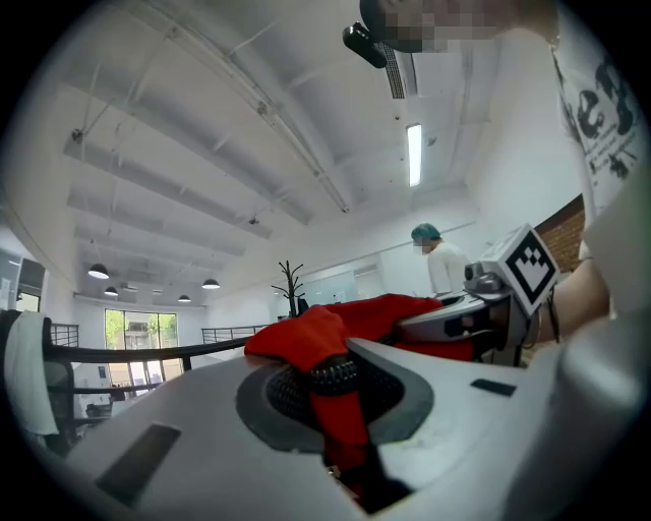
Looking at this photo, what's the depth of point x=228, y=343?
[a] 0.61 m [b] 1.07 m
[b]
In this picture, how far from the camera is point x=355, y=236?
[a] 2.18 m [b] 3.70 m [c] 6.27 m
[b]
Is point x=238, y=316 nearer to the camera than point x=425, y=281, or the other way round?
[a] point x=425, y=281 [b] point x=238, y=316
[a]
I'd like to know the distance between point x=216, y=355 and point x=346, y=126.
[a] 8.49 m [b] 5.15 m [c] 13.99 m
[a]
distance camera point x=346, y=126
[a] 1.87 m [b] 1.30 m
[a]
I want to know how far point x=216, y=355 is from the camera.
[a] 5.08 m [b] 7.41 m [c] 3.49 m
[a]
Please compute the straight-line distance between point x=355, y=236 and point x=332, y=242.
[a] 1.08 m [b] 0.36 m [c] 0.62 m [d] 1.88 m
[c]
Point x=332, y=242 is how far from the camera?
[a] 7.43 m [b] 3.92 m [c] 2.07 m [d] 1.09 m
[b]
